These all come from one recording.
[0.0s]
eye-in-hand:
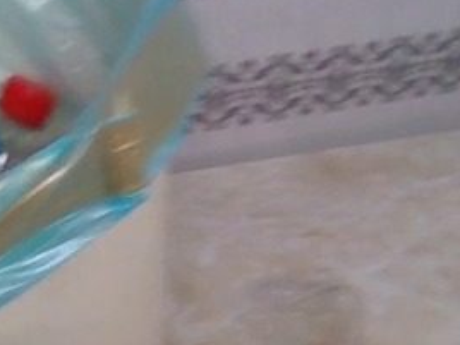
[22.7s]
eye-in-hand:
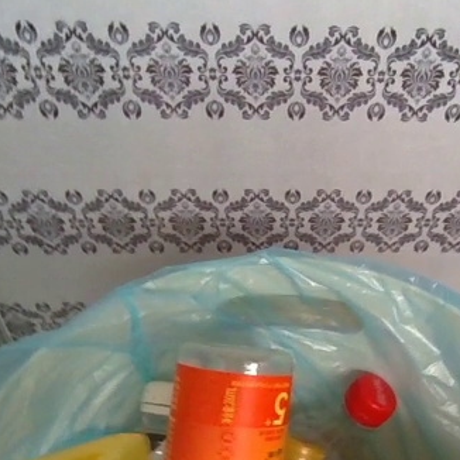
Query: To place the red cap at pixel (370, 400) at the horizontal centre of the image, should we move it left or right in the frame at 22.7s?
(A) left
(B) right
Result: (A) left
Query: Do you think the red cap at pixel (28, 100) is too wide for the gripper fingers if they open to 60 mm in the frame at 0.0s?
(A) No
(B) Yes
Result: (A) No
